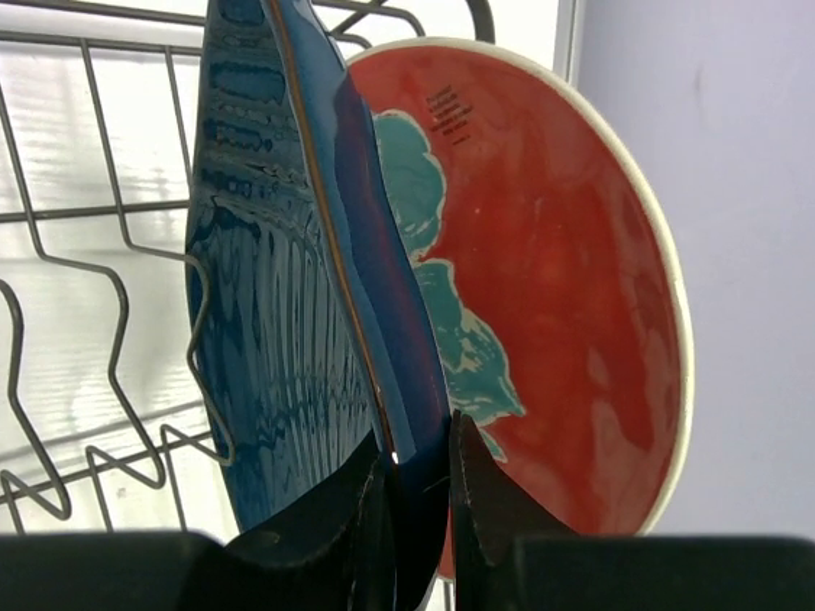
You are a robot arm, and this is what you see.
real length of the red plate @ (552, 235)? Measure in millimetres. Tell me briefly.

Somewhere around 161 millimeters.

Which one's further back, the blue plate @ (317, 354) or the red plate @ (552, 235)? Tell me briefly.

The red plate, by depth.

